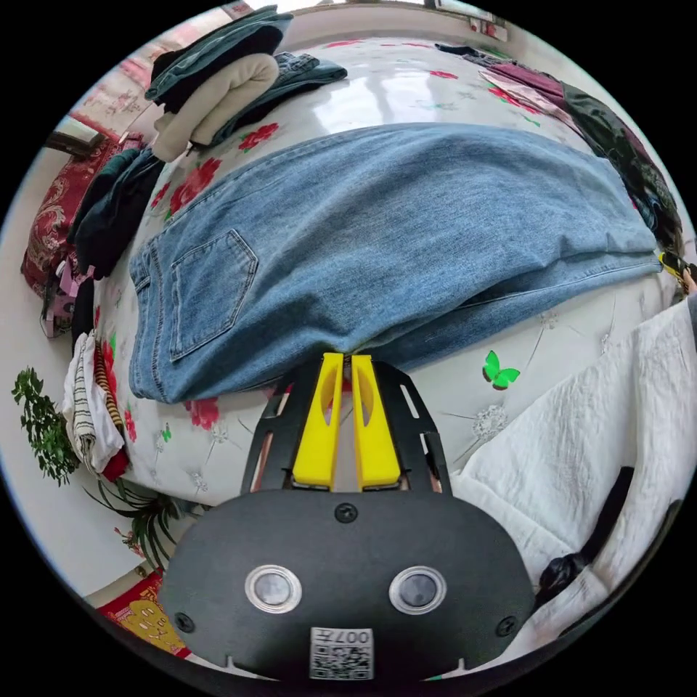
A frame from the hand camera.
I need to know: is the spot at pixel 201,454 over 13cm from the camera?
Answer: yes
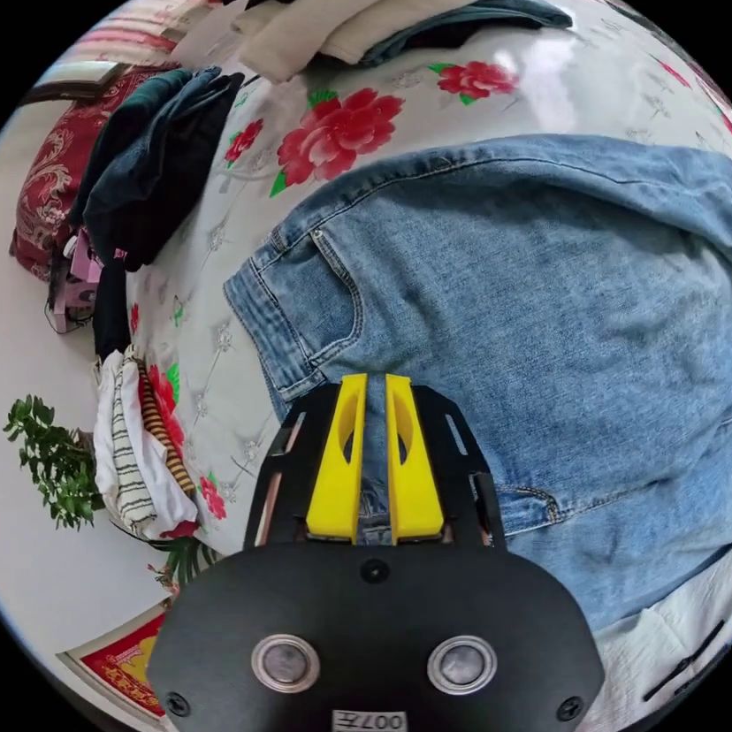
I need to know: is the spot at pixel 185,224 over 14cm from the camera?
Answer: yes
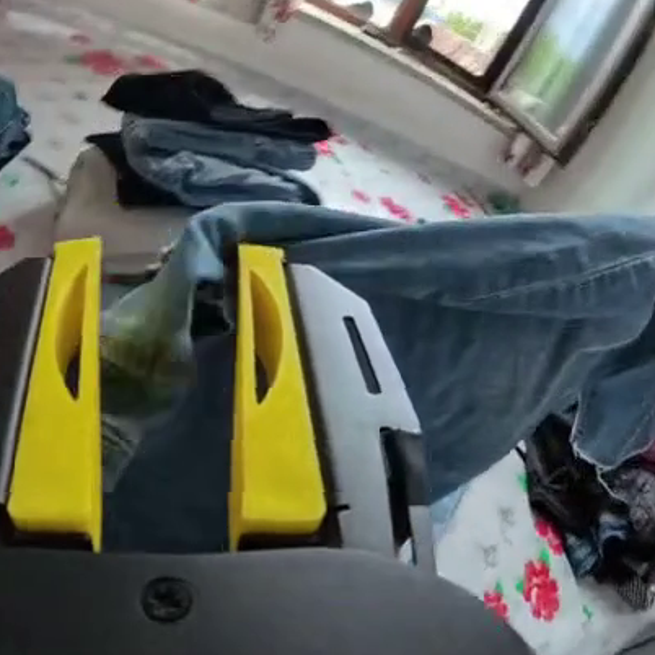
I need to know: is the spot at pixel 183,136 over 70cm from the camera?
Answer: no
